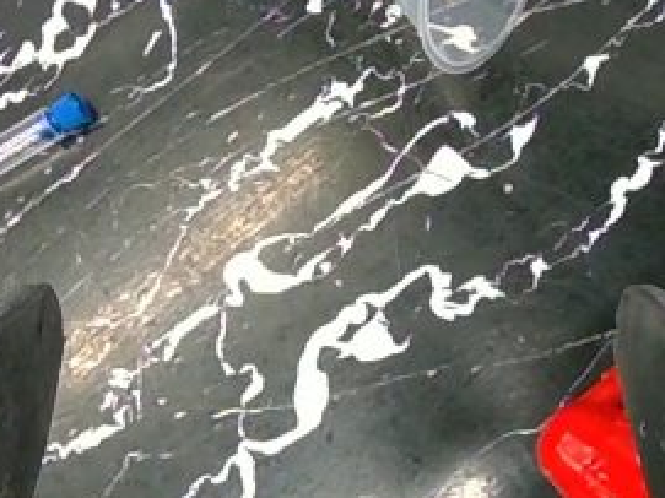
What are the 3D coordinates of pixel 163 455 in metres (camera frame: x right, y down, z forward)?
(-0.058, 0.070, 0.337)

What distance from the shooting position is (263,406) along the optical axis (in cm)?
33.1

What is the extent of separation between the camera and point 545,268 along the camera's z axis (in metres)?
0.32

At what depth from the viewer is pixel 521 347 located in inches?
12.32

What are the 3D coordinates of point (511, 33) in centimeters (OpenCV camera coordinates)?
(6.2, -7.5, 33.0)

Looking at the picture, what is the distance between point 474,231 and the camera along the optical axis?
0.32 m

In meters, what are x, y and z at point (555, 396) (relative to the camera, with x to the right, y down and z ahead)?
(0.071, 0.046, 0.308)

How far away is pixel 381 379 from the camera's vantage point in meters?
0.32

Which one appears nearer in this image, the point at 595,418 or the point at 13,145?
the point at 595,418

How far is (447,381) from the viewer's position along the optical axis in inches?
12.48

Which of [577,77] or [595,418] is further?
[577,77]

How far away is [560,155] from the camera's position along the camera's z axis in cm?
31.9

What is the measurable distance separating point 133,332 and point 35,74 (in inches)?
4.38

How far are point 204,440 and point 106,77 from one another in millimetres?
141

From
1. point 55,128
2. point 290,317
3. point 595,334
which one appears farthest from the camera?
point 55,128

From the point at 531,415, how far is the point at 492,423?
0.042 ft

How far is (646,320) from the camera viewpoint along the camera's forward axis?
0.14 meters

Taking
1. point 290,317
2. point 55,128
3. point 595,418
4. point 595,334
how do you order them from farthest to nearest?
point 55,128, point 290,317, point 595,334, point 595,418

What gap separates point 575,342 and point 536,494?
0.05 m

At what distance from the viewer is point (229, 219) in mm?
345

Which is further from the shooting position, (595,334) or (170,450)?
(170,450)

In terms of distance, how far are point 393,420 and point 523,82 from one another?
122mm

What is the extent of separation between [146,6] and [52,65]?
44 millimetres
